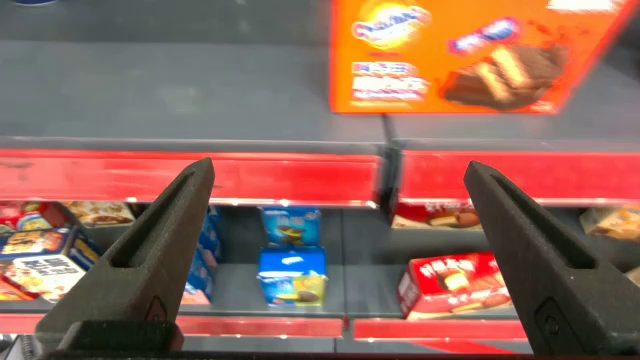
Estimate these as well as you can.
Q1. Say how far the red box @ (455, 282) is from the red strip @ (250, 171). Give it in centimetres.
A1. ~39.1 cm

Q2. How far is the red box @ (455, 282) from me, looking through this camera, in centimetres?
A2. Approximately 48.8 cm.

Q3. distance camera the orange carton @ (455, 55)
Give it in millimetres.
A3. 222 mm.

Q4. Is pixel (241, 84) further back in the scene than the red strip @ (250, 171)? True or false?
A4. True.

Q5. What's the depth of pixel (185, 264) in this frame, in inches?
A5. Close to 3.8 in.

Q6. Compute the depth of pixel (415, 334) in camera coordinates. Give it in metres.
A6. It's 0.589 m away.

